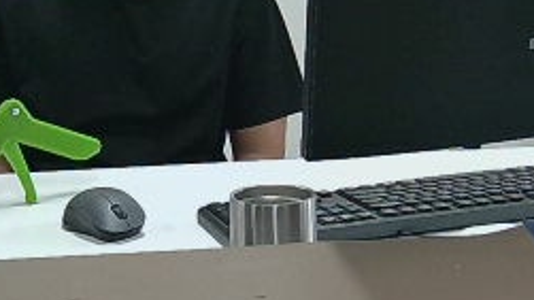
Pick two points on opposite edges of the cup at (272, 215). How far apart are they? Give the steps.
True size ≈ 5.4 cm
Edges: (230, 215), (313, 215)
Apparent size = 313 - 230 = 83 px
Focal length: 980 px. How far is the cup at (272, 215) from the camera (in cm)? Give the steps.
Depth = focal length · true size / apparent size = 980 · 5.4 / 83 = 63.8 cm
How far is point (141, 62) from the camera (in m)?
1.427
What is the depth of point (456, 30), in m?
0.677
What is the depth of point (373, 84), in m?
0.667
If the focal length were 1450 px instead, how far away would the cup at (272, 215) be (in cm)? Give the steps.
Depth = focal length · true size / apparent size = 1450 · 5.4 / 83 = 94.3 cm
